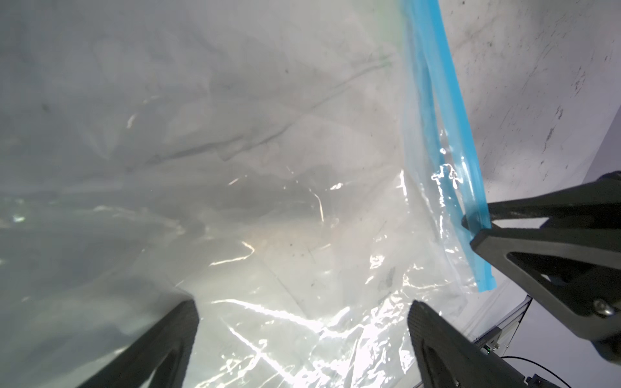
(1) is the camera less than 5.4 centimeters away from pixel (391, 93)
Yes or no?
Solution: no
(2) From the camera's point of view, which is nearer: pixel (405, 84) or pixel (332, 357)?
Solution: pixel (405, 84)
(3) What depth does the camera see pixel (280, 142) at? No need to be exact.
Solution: 9 centimeters
